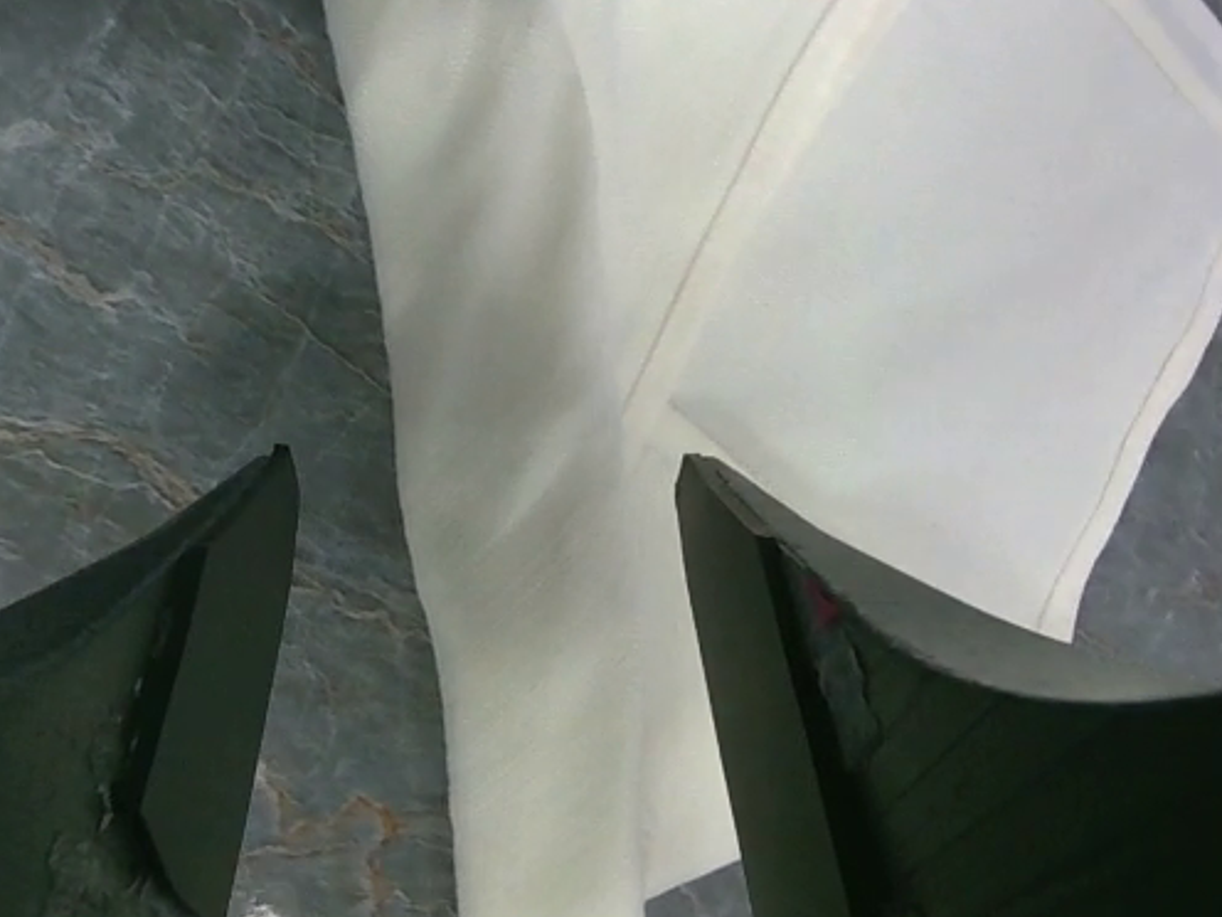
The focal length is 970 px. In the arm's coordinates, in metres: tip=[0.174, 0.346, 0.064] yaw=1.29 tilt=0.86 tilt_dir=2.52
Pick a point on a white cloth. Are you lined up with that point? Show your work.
White cloth: pixel (843, 168)
Going straight down, the gripper lands at: (408, 439)
Gap right in the image ~ 0.110 m
Gap up in the image ~ 0.058 m
Image right, in the arm's axes = (cos(yaw), sin(yaw)) = (cos(1.29), sin(1.29)) = (0.277, 0.961)
Image up, in the arm's axes = (-sin(yaw), cos(yaw)) = (-0.961, 0.277)
Move = gap right * image right + gap up * image up = 0.110 * (0.277, 0.961) + 0.058 * (-0.961, 0.277) = (-0.025, 0.122) m
Goal = tip + move = (0.174, 0.346) + (-0.025, 0.122) = (0.149, 0.468) m
Length of the move = sqrt((-0.025)**2 + 0.122**2) = 0.125 m
Lined up (within 0.02 m)? 0.125 >= 0.02, so no
